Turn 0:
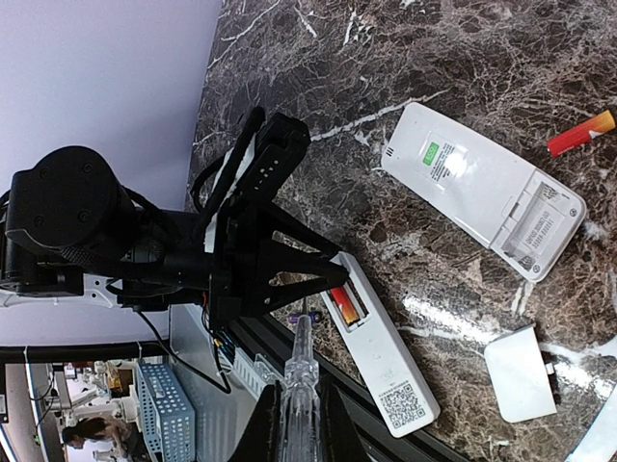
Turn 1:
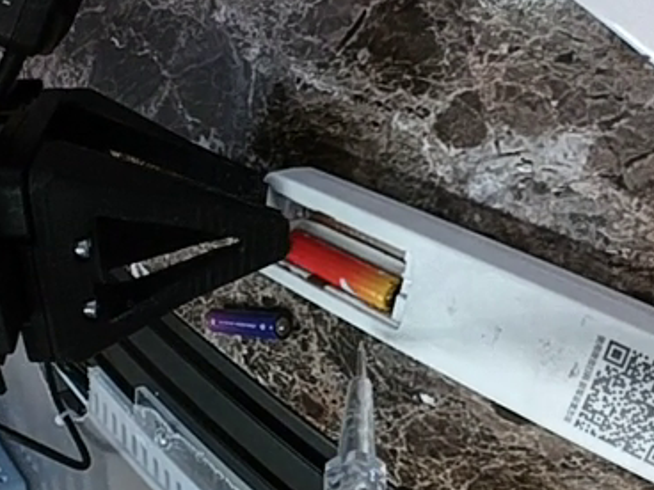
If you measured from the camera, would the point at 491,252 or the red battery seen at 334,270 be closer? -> The point at 491,252.
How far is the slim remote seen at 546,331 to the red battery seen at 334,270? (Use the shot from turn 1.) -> 68mm.
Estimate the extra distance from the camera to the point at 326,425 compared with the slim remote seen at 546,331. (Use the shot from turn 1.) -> 89mm.
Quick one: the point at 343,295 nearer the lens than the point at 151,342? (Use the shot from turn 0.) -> Yes.
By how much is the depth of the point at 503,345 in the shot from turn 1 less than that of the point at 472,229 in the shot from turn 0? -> 28mm.
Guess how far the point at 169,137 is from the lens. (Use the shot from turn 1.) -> 192mm.
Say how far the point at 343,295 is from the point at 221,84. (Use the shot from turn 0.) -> 447mm.
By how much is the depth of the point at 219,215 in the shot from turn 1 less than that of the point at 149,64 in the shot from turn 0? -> 401mm.
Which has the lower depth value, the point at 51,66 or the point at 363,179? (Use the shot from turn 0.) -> The point at 363,179.
